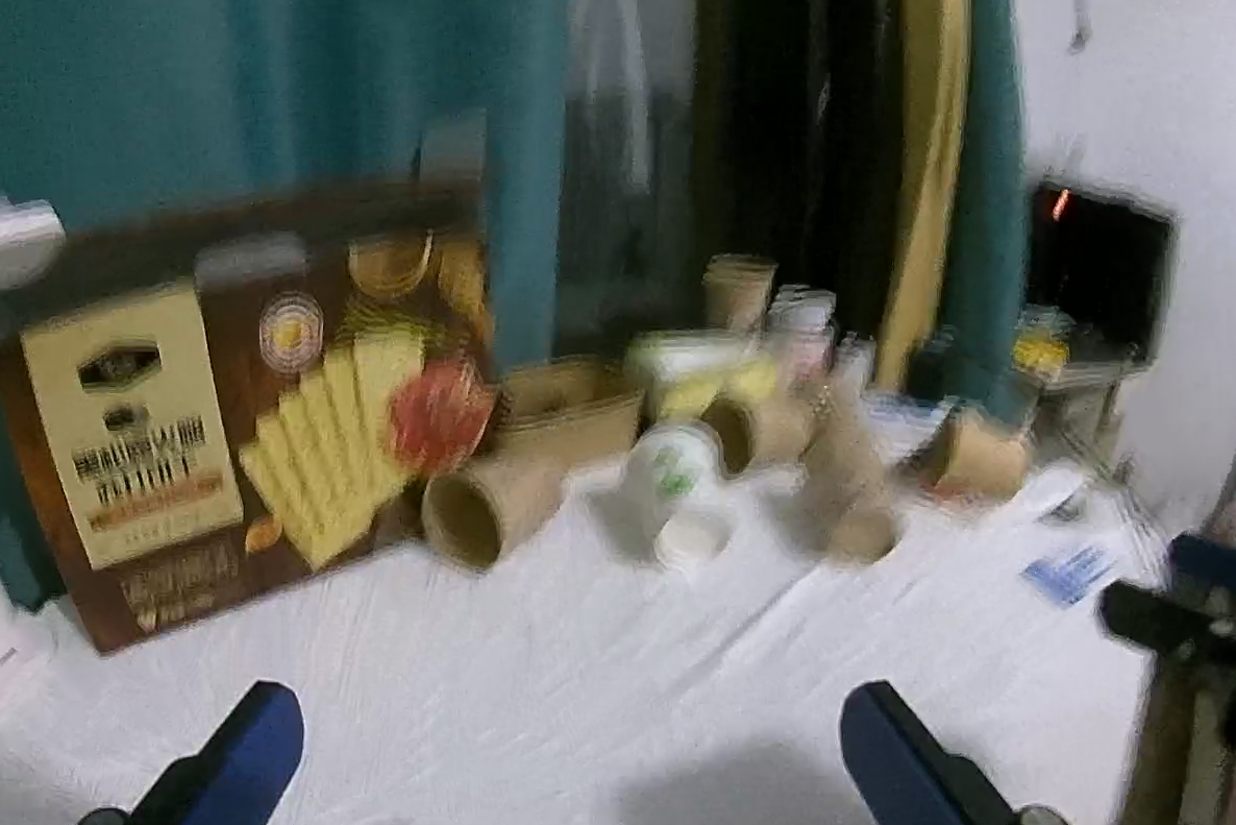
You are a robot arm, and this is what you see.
Compute the real length of the brown cup at (480, 507). [metres] Format: JSON -> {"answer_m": 0.110}
gripper aperture needed for the brown cup at (480, 507)? [metres] Format: JSON -> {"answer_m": 0.065}
